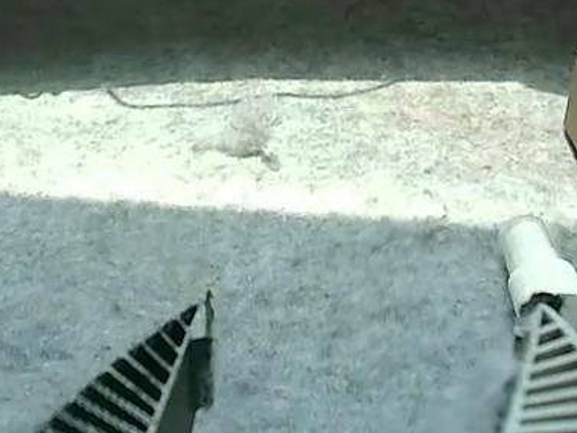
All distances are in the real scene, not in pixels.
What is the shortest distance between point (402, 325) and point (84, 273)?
122mm

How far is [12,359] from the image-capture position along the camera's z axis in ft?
0.78

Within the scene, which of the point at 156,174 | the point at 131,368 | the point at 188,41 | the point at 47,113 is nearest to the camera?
the point at 131,368

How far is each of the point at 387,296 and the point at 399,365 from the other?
2.8cm

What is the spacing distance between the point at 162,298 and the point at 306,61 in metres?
0.17

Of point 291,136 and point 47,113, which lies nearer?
point 291,136

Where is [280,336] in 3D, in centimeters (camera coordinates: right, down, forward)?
(-0.3, 4.1, 23.9)

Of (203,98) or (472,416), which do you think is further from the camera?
(203,98)

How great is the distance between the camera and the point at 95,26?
0.41m

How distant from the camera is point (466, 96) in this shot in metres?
0.34

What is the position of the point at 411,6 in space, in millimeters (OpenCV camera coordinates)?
(70, -120, 401)

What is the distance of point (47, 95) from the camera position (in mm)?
355

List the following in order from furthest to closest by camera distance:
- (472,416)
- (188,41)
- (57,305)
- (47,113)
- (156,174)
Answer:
(188,41) > (47,113) > (156,174) > (57,305) > (472,416)

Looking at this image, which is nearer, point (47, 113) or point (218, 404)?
point (218, 404)

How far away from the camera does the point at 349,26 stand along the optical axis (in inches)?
15.27

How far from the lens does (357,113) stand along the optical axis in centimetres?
33.0

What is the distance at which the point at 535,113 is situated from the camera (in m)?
0.32

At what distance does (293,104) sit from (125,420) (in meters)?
0.25

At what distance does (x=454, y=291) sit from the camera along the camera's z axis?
25.1 cm

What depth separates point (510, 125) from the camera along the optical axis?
0.32 m

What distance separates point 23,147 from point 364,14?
8.00 inches

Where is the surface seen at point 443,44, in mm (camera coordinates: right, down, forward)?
(81, -90, 369)

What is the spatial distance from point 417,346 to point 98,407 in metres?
0.15
